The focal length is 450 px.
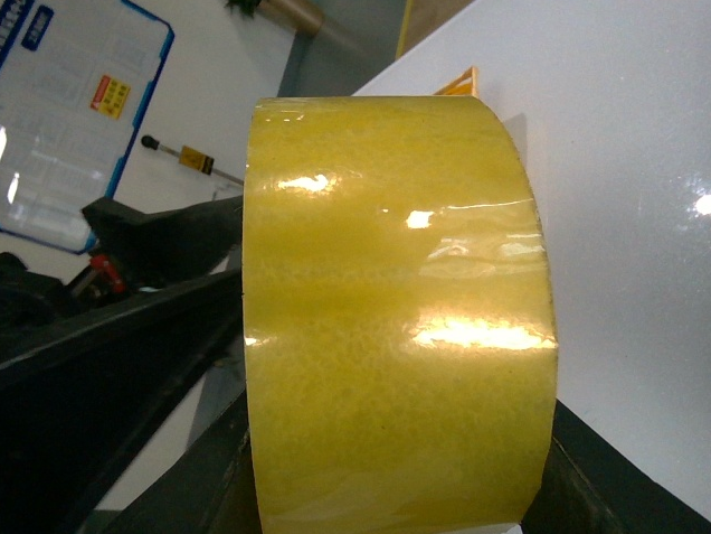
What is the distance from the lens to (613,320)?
13.47 inches

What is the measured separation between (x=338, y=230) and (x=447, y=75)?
63.7 centimetres

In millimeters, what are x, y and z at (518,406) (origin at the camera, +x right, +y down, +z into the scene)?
(25, 21, 68)

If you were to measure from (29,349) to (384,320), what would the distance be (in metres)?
0.088

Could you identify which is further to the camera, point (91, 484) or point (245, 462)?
point (91, 484)

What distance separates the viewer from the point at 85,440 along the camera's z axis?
111 mm

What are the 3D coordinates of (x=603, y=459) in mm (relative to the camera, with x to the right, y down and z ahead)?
(38, 29, 67)

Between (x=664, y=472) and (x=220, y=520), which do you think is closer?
(x=220, y=520)

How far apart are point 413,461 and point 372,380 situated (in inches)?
0.58

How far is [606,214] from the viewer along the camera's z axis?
1.231 ft

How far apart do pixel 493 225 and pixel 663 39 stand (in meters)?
0.439

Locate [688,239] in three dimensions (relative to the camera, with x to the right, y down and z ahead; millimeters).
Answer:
(239, -20, 318)

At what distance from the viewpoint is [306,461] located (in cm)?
6.6

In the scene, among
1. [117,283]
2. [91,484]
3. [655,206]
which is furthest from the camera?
[655,206]

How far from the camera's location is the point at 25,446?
104 mm

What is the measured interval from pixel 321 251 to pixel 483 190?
0.029 m

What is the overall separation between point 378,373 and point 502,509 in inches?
1.32

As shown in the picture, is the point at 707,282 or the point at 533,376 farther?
the point at 707,282

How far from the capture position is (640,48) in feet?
1.308

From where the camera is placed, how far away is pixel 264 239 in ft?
0.221

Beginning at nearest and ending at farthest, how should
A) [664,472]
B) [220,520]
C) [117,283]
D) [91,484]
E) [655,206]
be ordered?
1. [220,520]
2. [91,484]
3. [117,283]
4. [664,472]
5. [655,206]

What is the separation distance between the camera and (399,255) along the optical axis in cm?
6.8

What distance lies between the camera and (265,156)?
7.5 cm
